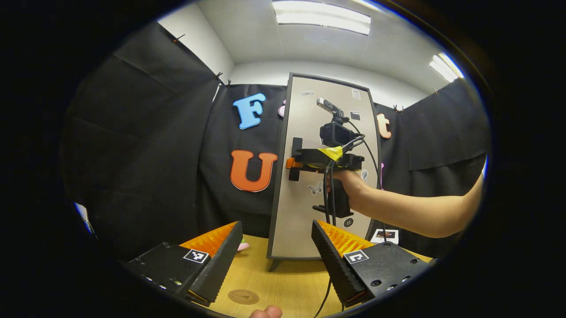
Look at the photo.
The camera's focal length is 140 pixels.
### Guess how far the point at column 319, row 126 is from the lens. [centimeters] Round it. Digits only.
47

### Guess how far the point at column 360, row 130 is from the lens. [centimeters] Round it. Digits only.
47

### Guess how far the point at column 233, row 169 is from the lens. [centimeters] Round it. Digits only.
88

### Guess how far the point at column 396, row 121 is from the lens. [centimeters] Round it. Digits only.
94

